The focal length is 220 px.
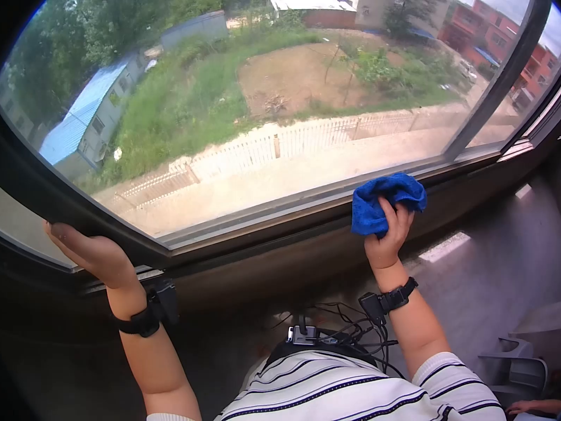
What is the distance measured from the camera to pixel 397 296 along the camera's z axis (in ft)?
1.05

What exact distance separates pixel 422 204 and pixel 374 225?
0.15m

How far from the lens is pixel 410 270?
54.16 inches

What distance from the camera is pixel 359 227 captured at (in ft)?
1.01

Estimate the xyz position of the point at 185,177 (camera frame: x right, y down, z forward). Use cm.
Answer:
(-265.6, -91.1, 559.9)

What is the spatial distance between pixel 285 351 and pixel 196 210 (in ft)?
1.19

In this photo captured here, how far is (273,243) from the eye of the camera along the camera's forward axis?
38.4 cm

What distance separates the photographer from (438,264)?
133.8 cm

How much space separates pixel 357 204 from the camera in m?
0.31

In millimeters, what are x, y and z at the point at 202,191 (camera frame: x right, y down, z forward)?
(-176, -43, 464)

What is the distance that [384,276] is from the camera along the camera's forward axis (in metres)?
0.34

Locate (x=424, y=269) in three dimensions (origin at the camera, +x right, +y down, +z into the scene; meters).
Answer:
(1.097, 0.451, 1.353)

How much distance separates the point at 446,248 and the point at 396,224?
1.63 m

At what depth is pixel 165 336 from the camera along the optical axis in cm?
24.6

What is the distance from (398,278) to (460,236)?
179.3 cm

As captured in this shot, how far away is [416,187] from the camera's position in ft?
0.93
